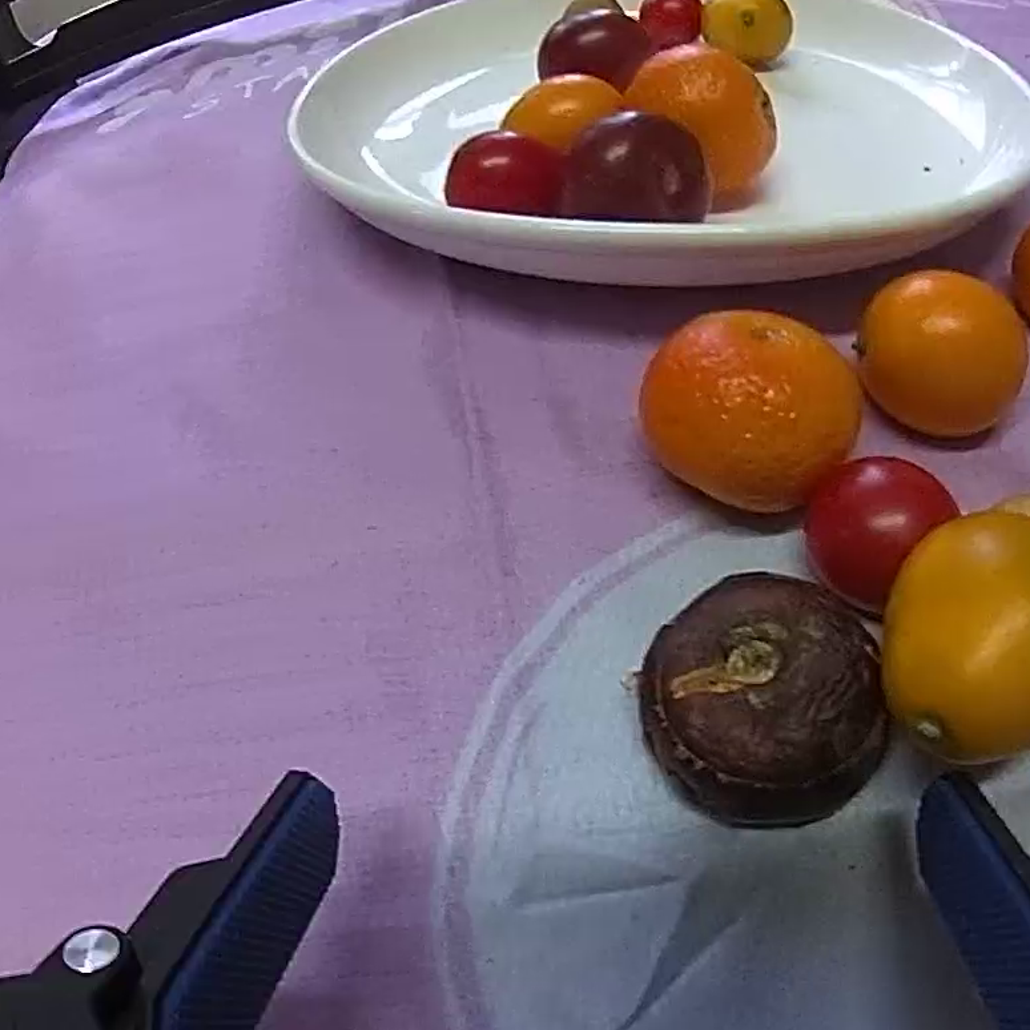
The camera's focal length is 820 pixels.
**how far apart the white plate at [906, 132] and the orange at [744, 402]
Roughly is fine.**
About 0.18 meters

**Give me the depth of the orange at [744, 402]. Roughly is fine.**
About 0.14 meters

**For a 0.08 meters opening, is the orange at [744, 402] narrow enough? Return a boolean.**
True

